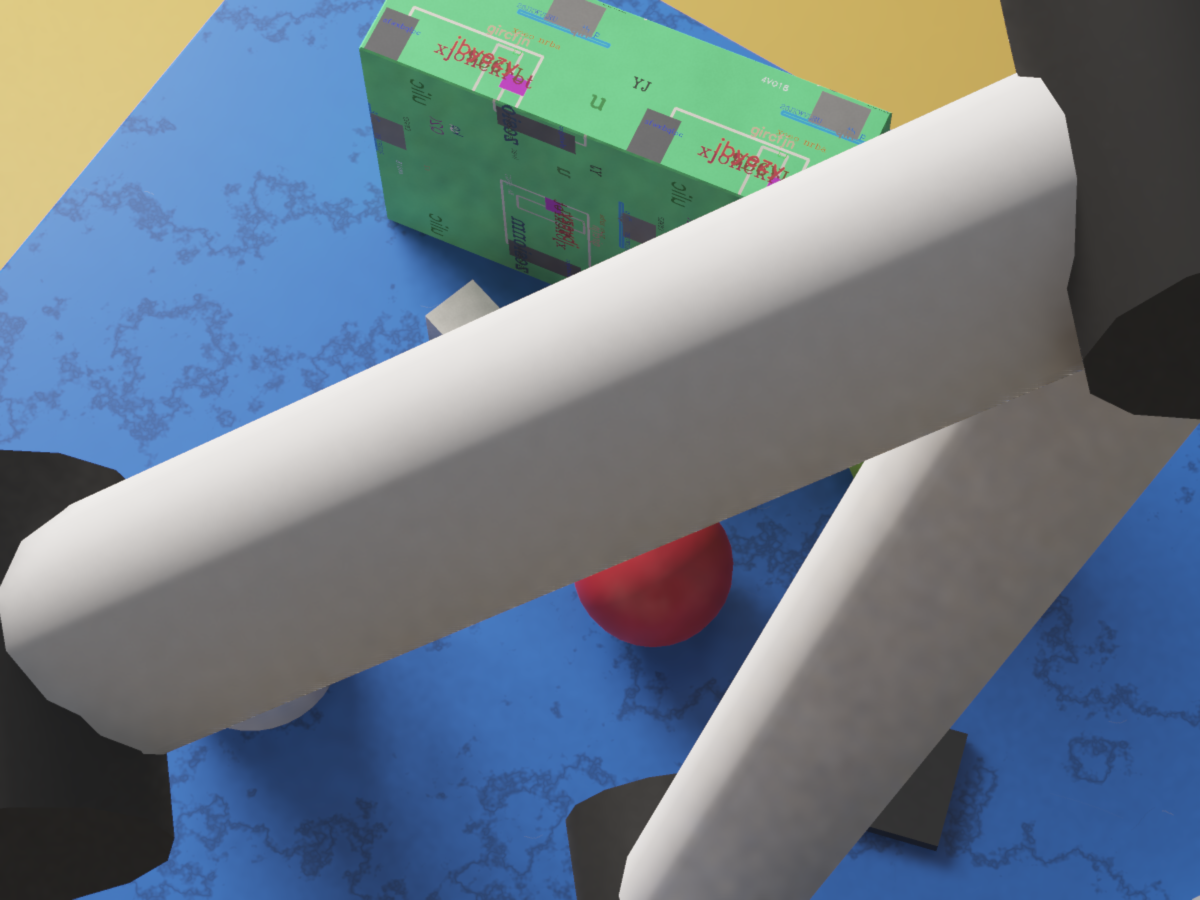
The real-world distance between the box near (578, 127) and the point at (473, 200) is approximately 0.11 m.
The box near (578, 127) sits 1.20 m from the camera.
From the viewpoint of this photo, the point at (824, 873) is 0.93 m away.
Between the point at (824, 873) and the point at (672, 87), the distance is 0.40 m.
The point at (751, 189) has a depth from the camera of 1.19 m.
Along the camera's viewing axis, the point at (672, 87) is 1.21 m out.
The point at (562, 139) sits 1.21 m from the camera.
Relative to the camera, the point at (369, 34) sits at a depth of 1.22 m.
